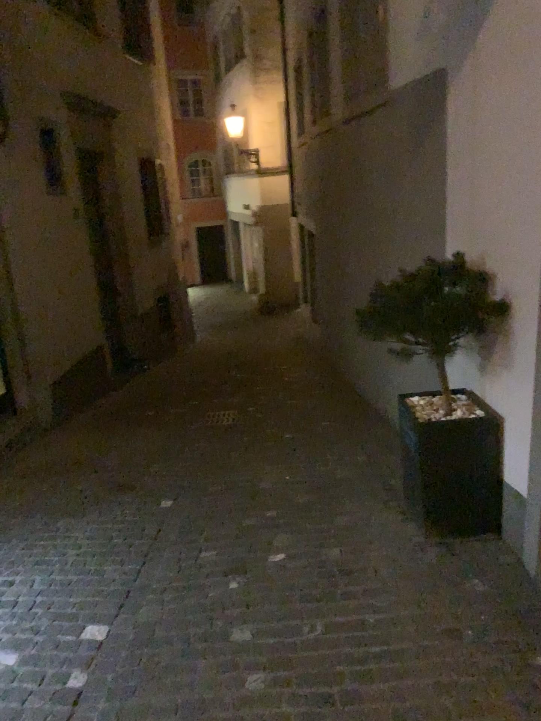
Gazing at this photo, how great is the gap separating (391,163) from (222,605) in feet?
11.1

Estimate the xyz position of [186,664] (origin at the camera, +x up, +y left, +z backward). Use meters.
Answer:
(-1.27, 0.34, -2.43)

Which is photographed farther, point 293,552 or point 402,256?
point 402,256

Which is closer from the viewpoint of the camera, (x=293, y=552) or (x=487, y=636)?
(x=487, y=636)

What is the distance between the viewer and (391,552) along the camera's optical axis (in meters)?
3.15

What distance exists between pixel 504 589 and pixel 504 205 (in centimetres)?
177

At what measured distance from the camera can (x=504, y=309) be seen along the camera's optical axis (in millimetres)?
2965

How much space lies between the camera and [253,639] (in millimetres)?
2541

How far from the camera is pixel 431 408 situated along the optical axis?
10.5 feet

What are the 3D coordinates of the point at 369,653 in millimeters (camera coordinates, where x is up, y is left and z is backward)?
(-1194, -396, -2379)

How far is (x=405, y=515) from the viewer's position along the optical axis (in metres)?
3.57

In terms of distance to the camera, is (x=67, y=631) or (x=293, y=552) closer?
(x=67, y=631)

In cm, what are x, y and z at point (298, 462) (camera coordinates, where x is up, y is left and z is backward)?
(-87, -23, -475)

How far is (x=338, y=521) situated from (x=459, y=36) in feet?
9.16

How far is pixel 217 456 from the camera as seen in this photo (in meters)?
4.98

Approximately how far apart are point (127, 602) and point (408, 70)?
12.2 feet

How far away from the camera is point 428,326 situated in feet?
9.51

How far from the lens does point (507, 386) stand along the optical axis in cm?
302

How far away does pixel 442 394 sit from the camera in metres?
3.27

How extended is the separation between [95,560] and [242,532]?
0.84 metres

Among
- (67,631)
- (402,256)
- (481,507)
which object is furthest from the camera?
(402,256)

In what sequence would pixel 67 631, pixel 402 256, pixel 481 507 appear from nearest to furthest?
1. pixel 67 631
2. pixel 481 507
3. pixel 402 256

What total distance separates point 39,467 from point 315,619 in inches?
117
